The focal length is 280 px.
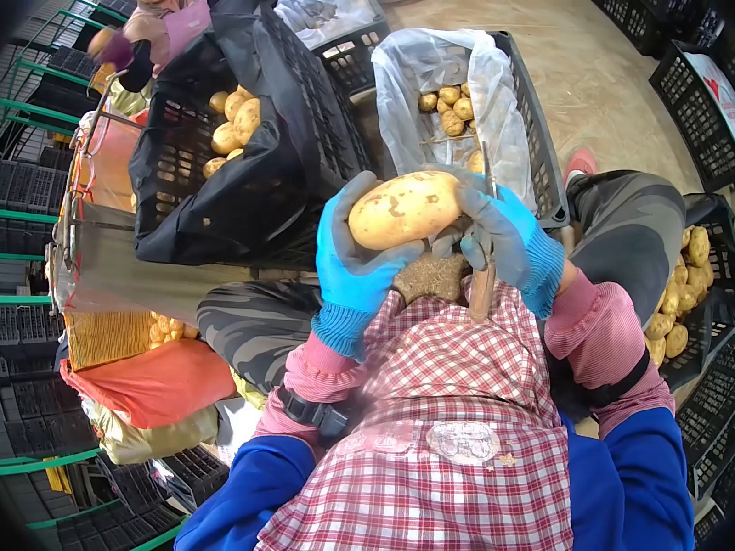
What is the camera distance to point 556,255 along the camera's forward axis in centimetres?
22.6

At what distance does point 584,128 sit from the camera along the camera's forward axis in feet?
1.87

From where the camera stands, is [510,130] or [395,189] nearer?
[395,189]

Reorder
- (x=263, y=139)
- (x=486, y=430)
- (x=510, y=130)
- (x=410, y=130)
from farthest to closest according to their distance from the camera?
1. (x=410, y=130)
2. (x=510, y=130)
3. (x=263, y=139)
4. (x=486, y=430)

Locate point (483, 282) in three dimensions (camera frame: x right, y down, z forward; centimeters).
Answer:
(12.7, 0.8, 29.2)

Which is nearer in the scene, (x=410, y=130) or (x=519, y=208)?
(x=519, y=208)

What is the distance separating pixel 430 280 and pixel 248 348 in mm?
496

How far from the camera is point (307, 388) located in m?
0.30

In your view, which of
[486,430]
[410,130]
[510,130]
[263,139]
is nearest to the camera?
[486,430]

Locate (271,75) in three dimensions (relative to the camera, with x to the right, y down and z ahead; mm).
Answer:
(-111, -227, 249)

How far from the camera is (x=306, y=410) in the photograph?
30.8 cm

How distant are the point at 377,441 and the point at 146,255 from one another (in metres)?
0.40

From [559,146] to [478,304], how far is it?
0.64m

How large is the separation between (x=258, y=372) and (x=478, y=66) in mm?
749

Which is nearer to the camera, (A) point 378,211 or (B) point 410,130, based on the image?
(A) point 378,211

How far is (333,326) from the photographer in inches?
11.32

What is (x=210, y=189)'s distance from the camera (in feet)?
0.94

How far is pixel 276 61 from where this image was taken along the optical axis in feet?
0.79

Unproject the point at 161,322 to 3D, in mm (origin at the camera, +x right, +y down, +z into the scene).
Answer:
(-750, 174, 817)

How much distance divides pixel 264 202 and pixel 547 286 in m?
0.38

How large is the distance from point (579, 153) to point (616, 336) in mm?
635

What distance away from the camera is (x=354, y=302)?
0.895 feet

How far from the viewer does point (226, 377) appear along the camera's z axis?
0.94 metres
